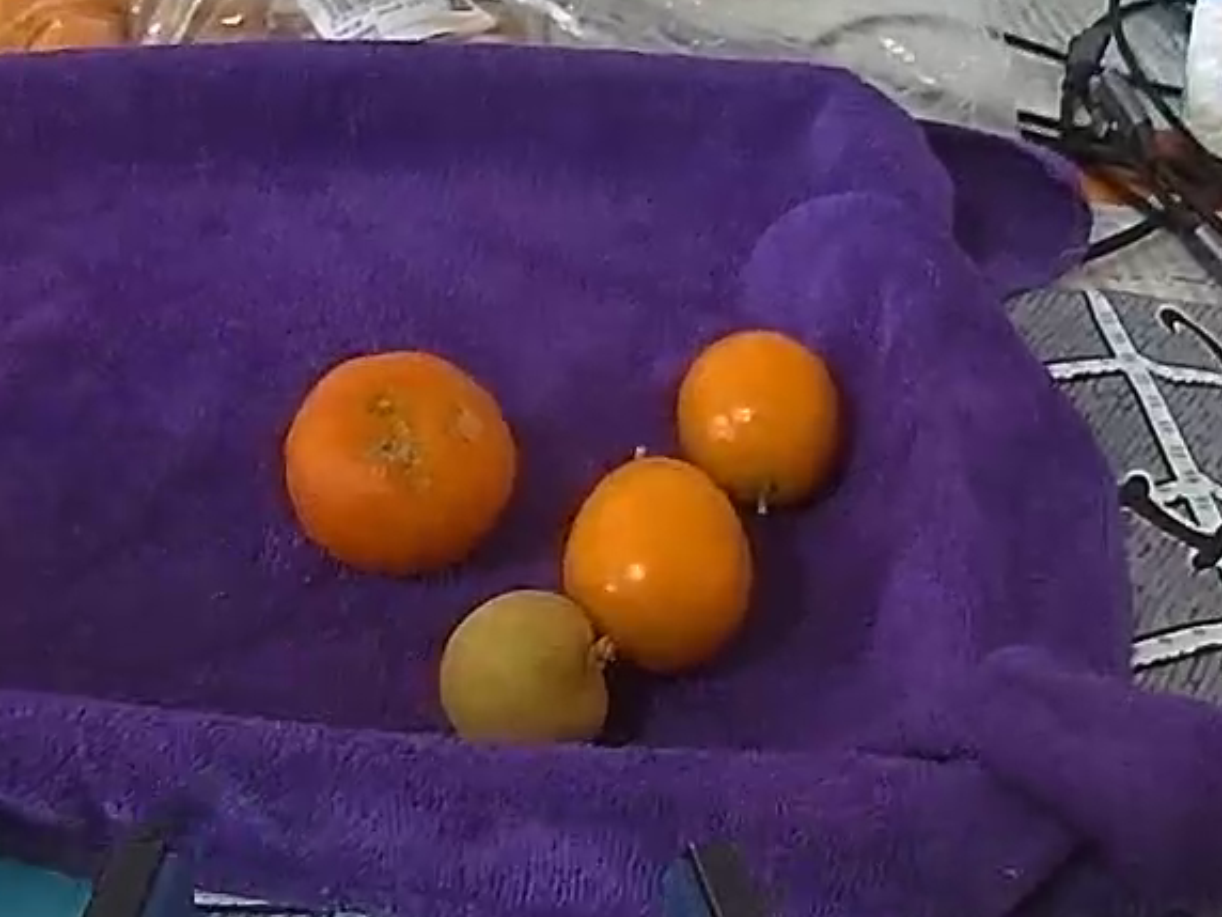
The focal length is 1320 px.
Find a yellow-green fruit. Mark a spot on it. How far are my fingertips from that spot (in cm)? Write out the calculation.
Where the fingertips would meet: at (437, 906), depth ≈ 12.9 cm
Yellow-green fruit: at (524, 665), depth ≈ 20.1 cm
Forward = object depth − fingertip depth = 20.1 − 12.9 = 7.2 cm
Right of the fingertips ≈ 1.4 cm
Down from the fingertips ≈ -1.8 cm
Total distance = √(forward² + right² + down²) = √(7.2² + 1.4² + (-1.8)²) = 7.6 cm
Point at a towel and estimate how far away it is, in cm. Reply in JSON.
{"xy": [60, 298], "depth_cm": 30.5}
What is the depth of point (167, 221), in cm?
32.5
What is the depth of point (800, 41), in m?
0.358
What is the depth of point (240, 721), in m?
0.183
